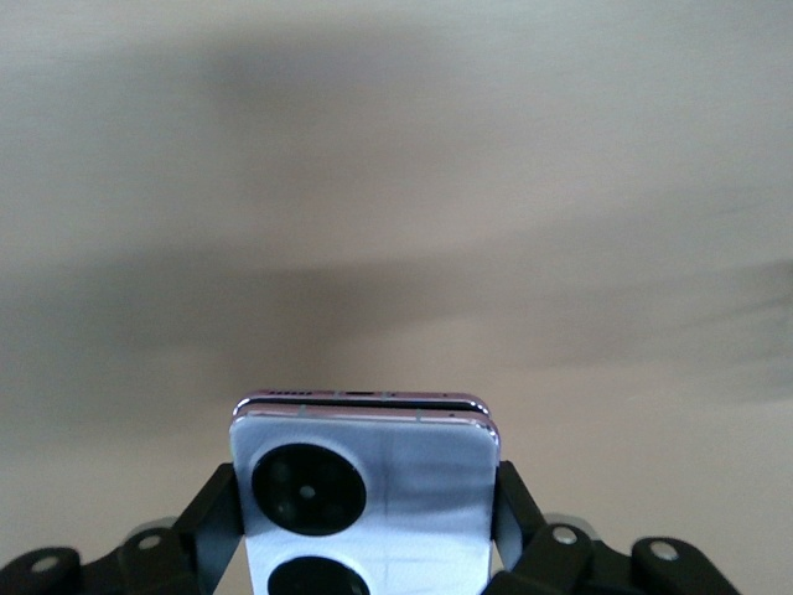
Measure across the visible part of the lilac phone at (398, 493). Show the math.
Physical size ≈ 7.3 cm
Edges: (240, 493), (493, 493)
Size in pixels = 493 - 240 = 253 px
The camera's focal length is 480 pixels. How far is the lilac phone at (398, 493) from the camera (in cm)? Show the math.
Depth = focal length × physical size / size in pixels = 480 × 7.3 / 253 = 13.8 cm
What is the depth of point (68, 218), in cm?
25.0
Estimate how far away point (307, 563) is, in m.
0.145
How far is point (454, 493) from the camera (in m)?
0.135
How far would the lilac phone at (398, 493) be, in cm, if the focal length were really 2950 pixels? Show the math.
Depth = focal length × physical size / size in pixels = 2950 × 7.3 / 253 = 85.1 cm
